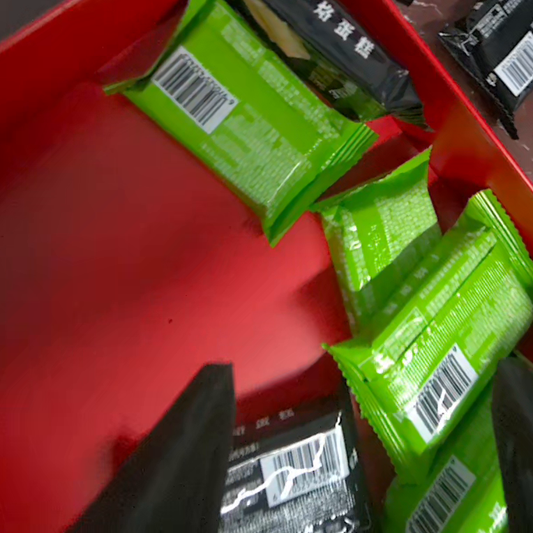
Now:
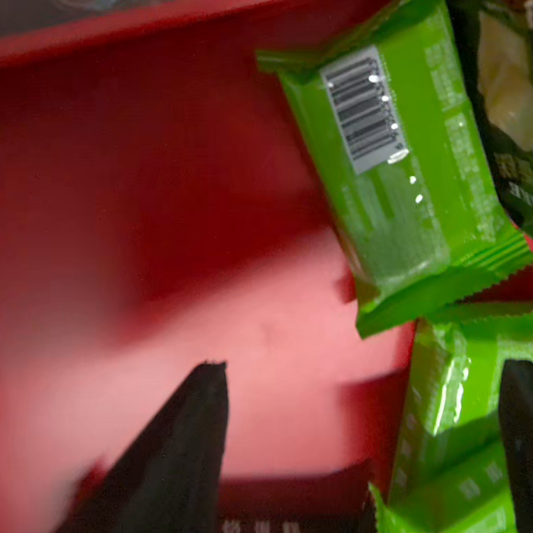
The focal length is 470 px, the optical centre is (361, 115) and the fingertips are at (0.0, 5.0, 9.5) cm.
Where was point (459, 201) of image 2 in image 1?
[296, 119]
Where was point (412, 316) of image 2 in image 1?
[301, 213]
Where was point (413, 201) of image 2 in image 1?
[260, 133]
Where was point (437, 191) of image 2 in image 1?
[275, 119]
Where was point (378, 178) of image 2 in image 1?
[227, 130]
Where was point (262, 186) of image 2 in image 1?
[160, 178]
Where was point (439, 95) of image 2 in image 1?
[245, 56]
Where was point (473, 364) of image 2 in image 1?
[363, 227]
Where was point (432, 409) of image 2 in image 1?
[349, 273]
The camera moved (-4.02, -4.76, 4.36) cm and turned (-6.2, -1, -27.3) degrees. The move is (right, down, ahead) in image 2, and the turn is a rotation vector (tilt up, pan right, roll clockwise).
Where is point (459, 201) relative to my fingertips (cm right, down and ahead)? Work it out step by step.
Same point in image 1: (296, 119)
Lens distortion: small
Corrected for the turn = (296, 119) rotated by (6.2, 1, 27.3) degrees = (321, 41)
Disparity in y = 41 - 201 = -160 px
Pixels from centre = 41 - 115 = -74 px
Depth = (focal length * move down - pixels from centre * move ahead) / disparity = (470 * (-4.76) - (-74) * 4.36) / (-160) = (-2237.2 - (-322.64)) / (-160) = -1914.56 / (-160) = 12.0 cm
Right of the camera = (x - centre x) * depth / focal length = (459 - 361) * 12.0 / 470 = 2.5 cm
Down from the camera = (y - centre y) * depth / focal length = (201 - 115) * 12.0 / 470 = 2.2 cm
From the fingertips = (right, down, depth) - fingertips = (2.5, 2.2, 12.0) - (0.0, 5.0, 9.5) = (2.5, -2.8, 2.5) cm
Is that point where the fingertips would close? no
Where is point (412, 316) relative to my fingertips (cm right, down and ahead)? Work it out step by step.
Same point in image 1: (301, 213)
Lens distortion: small
Corrected for the turn = (301, 213) rotated by (6.2, 1, 27.3) degrees = (284, 127)
Disparity in y = 127 - 316 = -189 px
Pixels from centre = 127 - 115 = 12 px
Depth = (focal length * move down - pixels from centre * move ahead) / disparity = (470 * (-4.76) - 12 * 4.36) / (-189) = (-2237.2 - 52.32) / (-189) = -2289.52 / (-189) = 12.1 cm
Right of the camera ~ 1.3 cm
Down from the camera ~ 4.9 cm
From the fingertips = (right, down, depth) - fingertips = (1.3, 4.9, 12.1) - (0.0, 5.0, 9.5) = (1.3, -0.1, 2.6) cm
Is that point where the fingertips would close? no
